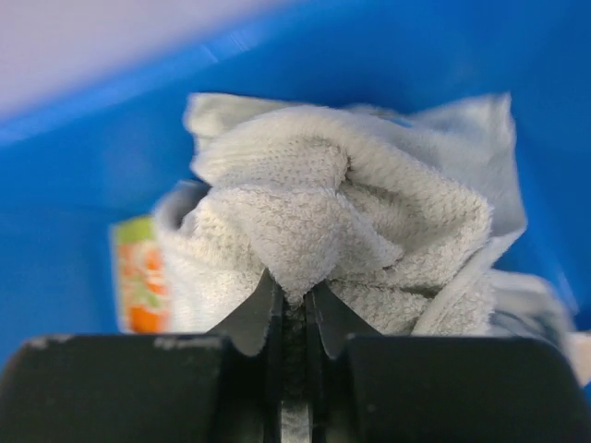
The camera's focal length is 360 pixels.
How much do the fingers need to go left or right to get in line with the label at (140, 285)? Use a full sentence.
The left/right gap between the gripper fingers and the label at (140, 285) measures 12.3 cm to the left.
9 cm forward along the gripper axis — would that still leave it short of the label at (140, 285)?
no
